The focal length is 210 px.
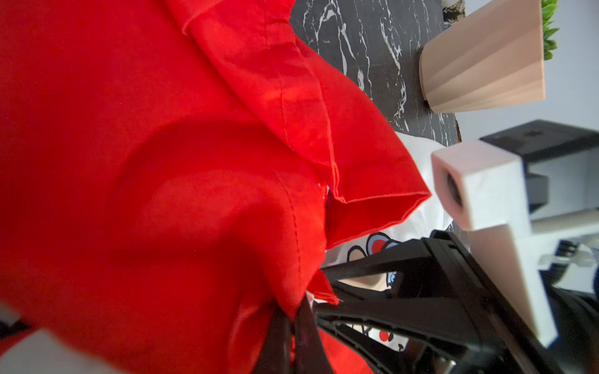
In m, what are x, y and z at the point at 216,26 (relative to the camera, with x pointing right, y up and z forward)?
(-0.035, 0.066, 0.094)

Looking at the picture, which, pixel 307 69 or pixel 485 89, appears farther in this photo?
pixel 485 89

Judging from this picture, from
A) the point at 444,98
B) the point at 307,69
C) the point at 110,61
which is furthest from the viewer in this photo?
the point at 444,98

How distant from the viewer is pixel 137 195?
0.263 feet

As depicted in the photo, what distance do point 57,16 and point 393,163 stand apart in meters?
0.148

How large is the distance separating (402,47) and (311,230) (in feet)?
0.982

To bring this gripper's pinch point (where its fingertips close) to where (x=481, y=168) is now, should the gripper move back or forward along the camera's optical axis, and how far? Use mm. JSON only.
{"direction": "back", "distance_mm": 20}

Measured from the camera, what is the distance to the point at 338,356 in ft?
0.199

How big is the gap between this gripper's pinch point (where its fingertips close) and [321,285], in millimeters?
22

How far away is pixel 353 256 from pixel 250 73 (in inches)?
5.84

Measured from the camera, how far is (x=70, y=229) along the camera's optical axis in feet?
0.240

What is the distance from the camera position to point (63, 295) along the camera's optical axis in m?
0.072

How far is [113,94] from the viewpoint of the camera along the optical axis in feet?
0.262

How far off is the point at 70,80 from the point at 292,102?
0.268 feet

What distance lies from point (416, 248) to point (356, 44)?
0.188m

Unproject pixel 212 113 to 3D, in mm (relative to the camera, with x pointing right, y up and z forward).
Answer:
(-38, 30, 97)

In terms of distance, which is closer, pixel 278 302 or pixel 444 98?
pixel 278 302

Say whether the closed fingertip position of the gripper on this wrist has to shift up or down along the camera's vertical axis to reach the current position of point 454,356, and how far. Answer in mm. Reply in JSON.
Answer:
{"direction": "down", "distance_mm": 20}

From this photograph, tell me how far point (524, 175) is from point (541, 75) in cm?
25.9

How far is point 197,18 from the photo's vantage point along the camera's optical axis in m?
0.091

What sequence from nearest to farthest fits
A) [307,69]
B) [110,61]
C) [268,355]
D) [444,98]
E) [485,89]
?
[268,355] < [110,61] < [307,69] < [485,89] < [444,98]

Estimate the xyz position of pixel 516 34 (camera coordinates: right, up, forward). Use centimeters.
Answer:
(23.9, 15.0, 22.5)

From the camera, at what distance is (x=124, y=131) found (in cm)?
8.1

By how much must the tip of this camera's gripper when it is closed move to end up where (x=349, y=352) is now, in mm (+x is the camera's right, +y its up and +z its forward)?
(38, -59, 49)

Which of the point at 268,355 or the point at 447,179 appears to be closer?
the point at 268,355

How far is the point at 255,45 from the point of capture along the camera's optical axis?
0.102 meters

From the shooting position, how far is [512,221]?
0.244 feet
